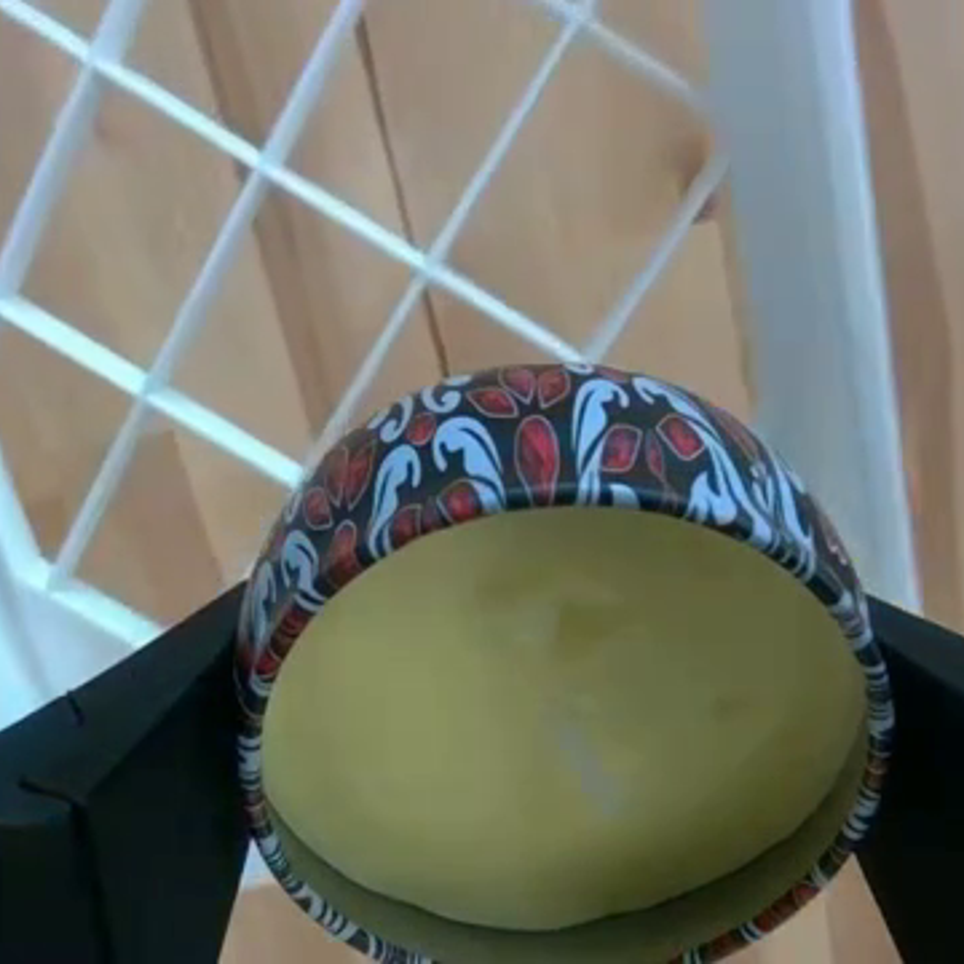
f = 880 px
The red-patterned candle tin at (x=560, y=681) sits 0.7 in from the gripper's fingertips.
